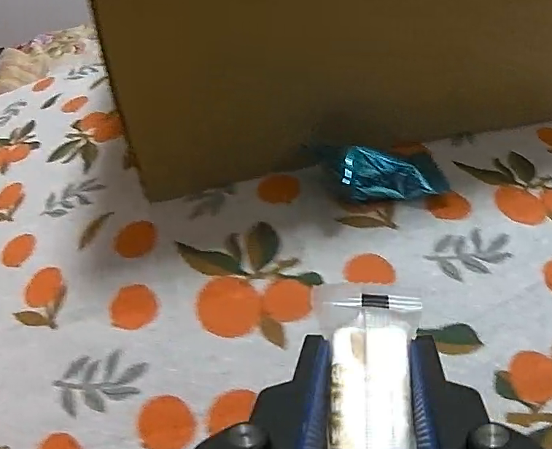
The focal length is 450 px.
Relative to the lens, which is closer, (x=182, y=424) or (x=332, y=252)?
(x=182, y=424)

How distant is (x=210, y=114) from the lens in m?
0.180

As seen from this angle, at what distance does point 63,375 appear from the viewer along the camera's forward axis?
0.483 feet

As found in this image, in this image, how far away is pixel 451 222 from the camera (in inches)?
7.11

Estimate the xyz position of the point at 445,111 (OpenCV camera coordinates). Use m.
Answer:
(0.082, -0.057, 0.207)

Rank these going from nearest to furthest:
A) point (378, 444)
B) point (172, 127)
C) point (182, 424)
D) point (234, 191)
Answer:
point (378, 444) < point (182, 424) < point (172, 127) < point (234, 191)

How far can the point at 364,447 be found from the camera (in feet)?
0.309

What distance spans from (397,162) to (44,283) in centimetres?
16.3

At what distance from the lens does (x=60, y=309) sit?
168mm

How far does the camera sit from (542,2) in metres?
0.166

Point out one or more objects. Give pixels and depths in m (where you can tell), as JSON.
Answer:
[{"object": "round table", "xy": [13, 304], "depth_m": 0.172}, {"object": "crumpled teal foil packet", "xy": [385, 177], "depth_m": 0.183}, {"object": "clear-wrapped white snack bar", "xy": [370, 399]}, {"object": "large open cardboard box", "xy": [370, 34], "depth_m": 0.168}]

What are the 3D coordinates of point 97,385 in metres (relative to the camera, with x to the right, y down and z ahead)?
(-0.066, 0.055, 0.144)

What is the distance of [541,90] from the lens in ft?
0.688

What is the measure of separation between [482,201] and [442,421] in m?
0.137

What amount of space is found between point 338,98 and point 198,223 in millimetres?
81

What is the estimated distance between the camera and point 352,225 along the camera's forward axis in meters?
0.185

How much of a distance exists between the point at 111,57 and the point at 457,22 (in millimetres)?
143

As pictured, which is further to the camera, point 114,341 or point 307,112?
point 307,112
